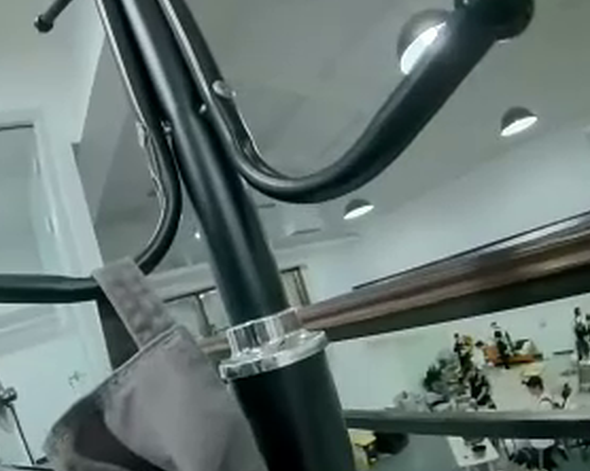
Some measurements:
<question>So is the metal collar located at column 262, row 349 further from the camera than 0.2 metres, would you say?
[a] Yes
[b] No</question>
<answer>b</answer>
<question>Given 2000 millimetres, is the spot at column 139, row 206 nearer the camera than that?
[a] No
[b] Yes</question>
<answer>a</answer>
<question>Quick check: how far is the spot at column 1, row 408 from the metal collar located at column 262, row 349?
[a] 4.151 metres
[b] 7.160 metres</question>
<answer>a</answer>
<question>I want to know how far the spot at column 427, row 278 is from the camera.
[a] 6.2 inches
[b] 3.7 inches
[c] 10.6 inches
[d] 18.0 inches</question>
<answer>d</answer>
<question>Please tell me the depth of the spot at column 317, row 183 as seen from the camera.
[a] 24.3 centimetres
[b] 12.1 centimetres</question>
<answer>b</answer>
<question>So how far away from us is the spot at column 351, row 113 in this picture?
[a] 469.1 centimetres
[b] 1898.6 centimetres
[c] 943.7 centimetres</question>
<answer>a</answer>
